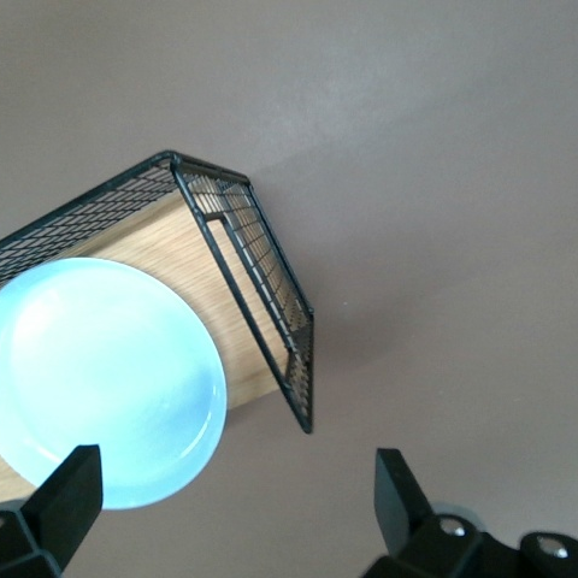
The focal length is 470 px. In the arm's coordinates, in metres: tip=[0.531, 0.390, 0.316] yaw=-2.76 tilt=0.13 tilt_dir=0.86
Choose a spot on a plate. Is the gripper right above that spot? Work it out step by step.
Plate: at (90, 354)
Going straight down, the gripper lands at: (270, 373)
Offset right in the image ≈ -0.141 m
Offset up in the image ≈ -0.016 m, ignoring height (the point only appears above the landing spot because of the viewpoint)
Image right, in the arm's axes = (cos(yaw), sin(yaw)) = (cos(-2.76), sin(-2.76)) = (-0.928, -0.372)
Image up, in the arm's axes = (-sin(yaw), cos(yaw)) = (0.372, -0.928)
Move = offset right * image right + offset up * image up = -0.141 * (-0.928, -0.372) + (-0.016) * (0.372, -0.928) = (0.125, 0.067) m
Goal = tip + move = (0.531, 0.390) + (0.125, 0.067) = (0.656, 0.457) m
Distance to move = sqrt(0.125^2 + 0.067^2) = 0.142 m
Lined up (within 0.02 m)? 0.142 >= 0.02, so no
